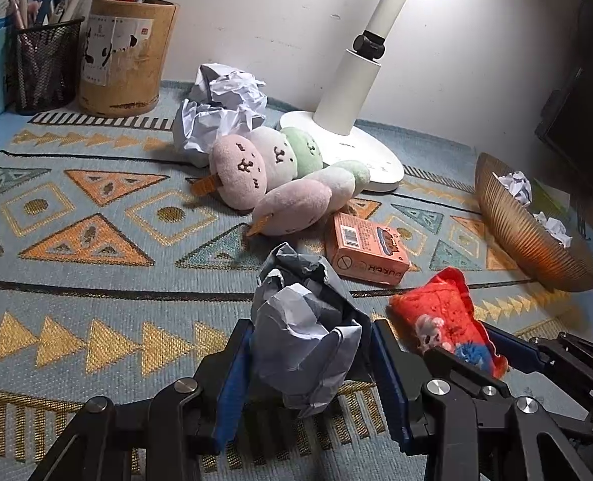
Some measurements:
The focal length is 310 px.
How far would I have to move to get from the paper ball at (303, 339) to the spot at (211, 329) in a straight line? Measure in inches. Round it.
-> 3 inches
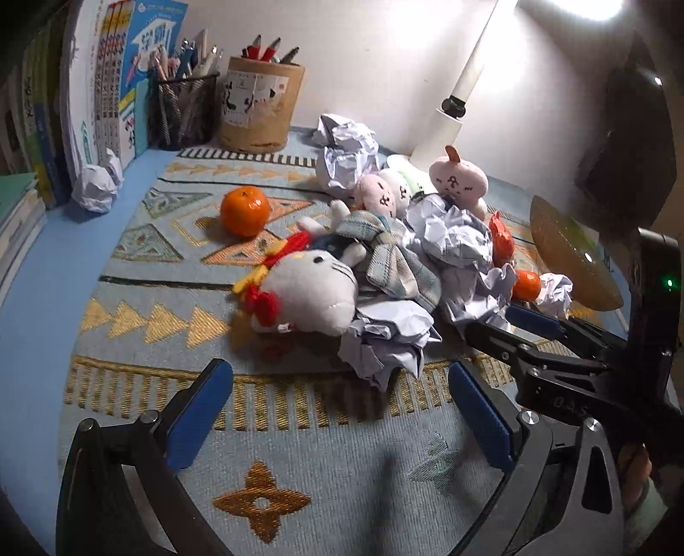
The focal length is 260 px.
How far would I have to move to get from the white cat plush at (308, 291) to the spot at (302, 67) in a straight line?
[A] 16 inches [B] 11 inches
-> B
